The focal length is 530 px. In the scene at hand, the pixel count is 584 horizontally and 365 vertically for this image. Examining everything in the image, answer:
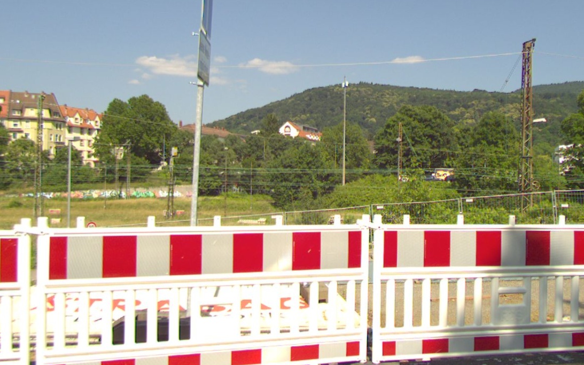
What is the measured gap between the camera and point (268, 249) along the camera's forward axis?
25002mm

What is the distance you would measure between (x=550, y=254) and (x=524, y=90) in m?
18.7

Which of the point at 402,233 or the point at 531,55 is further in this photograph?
the point at 531,55

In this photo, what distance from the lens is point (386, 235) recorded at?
83.7 feet

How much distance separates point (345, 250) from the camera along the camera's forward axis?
2367 centimetres

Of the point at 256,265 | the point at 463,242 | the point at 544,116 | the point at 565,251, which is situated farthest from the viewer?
the point at 544,116

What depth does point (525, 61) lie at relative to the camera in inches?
1349

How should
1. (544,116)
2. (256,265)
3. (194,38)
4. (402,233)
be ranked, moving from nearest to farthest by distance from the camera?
1. (194,38)
2. (256,265)
3. (402,233)
4. (544,116)

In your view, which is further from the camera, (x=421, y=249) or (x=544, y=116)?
(x=544, y=116)

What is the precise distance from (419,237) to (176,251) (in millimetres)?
11620

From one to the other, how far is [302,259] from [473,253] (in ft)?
21.9

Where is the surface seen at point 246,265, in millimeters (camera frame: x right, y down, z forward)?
(-1827, 3181, 21332)

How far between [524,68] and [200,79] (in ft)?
113

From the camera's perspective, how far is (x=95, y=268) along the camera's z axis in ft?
81.7

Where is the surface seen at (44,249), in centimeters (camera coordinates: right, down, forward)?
(-1286, 331, 2773)

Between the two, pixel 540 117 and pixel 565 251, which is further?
pixel 540 117

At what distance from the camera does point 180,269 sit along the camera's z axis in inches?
863

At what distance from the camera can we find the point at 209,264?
885 inches

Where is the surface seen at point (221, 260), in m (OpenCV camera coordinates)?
(-3.16, 3.35, 23.87)

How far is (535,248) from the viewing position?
19.1 m

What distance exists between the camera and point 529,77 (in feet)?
112

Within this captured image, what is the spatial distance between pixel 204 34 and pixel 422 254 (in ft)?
59.5

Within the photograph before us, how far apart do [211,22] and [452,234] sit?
895 inches
